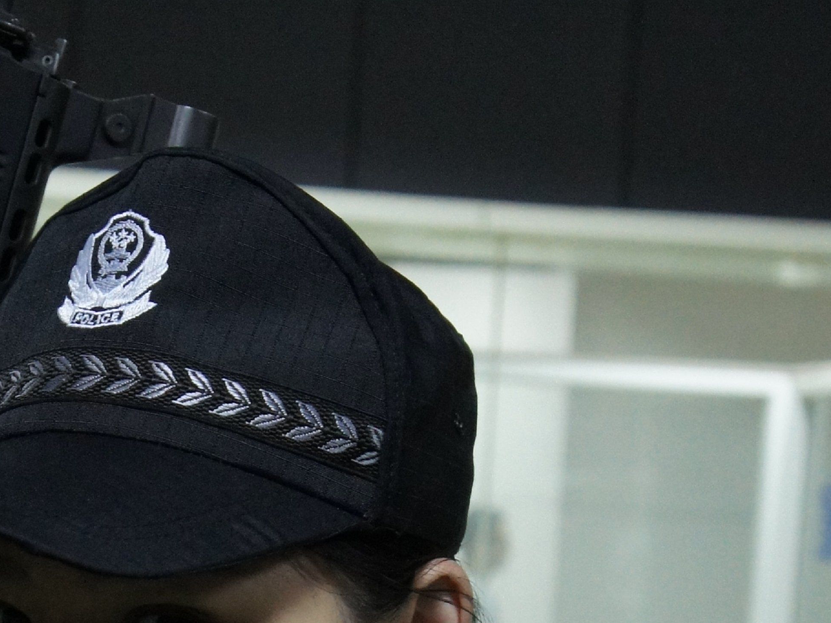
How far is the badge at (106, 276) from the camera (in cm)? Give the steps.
Endpoints: (114, 214), (114, 326)
Actual span ≈ 3.7 cm
Span in pixels = 326 − 214 = 112 px
Focal length ≈ 2850 px
Distance = focal length × actual span ÷ span in pixels = 2850 × 3.7 ÷ 112 = 94.2 cm
